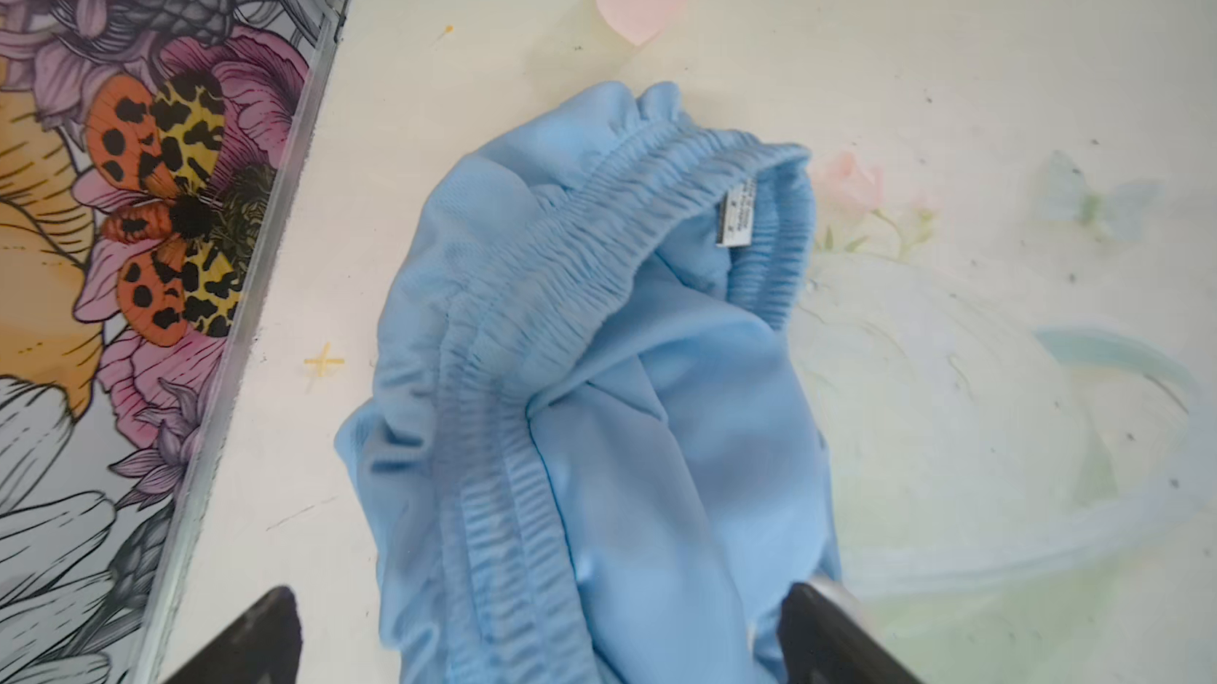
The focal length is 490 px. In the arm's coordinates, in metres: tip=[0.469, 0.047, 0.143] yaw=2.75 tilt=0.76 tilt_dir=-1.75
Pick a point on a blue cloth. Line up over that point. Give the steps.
Blue cloth: pixel (591, 603)
Spot straight below the gripper: (569, 581)
Offset right in the image ~ 0.005 m
Offset up in the image ~ -0.006 m
Image right, in the arm's axes = (cos(yaw), sin(yaw)) = (cos(2.75), sin(2.75)) = (-0.924, 0.382)
Image up, in the arm's axes = (-sin(yaw), cos(yaw)) = (-0.382, -0.924)
Move = offset right * image right + offset up * image up = 0.005 * (-0.924, 0.382) + (-0.006) * (-0.382, -0.924) = (-0.002, 0.007) m
Target = tip + move = (0.469, 0.047) + (-0.002, 0.007) = (0.467, 0.054) m
Length of the move = sqrt((-0.002)**2 + 0.007**2) = 0.007 m
Already lined up (within 0.02 m)? 0.007 < 0.02, so yes
